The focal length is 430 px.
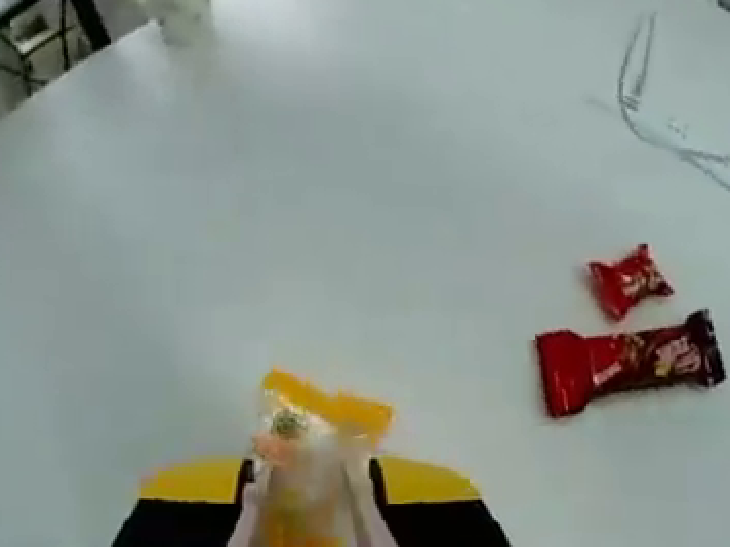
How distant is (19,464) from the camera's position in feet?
0.47

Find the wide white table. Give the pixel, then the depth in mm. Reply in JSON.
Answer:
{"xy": [325, 119], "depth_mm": 265}

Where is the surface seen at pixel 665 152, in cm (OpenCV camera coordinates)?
(21.2, -8.0, 24.1)

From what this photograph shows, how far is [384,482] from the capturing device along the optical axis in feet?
0.30

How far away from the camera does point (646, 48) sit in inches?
13.00

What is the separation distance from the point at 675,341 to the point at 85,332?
281 millimetres

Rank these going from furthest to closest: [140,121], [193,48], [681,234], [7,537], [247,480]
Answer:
[193,48]
[140,121]
[681,234]
[7,537]
[247,480]

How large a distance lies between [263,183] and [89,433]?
0.16 m

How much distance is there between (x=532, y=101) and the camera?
271 mm

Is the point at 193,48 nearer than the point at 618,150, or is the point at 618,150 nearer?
the point at 618,150

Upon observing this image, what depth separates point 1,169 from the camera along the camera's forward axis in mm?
275

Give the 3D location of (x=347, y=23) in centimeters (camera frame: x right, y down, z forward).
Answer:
(-1.0, -22.6, 34.8)

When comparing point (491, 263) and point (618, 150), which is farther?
point (618, 150)

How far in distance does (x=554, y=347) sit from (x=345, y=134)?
17.1 cm

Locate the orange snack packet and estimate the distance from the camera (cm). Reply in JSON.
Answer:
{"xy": [310, 457], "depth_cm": 13.0}

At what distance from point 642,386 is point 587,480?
0.05m

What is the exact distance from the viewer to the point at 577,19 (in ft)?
1.17

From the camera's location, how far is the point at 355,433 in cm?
14.5

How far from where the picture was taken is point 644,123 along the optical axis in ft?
0.85
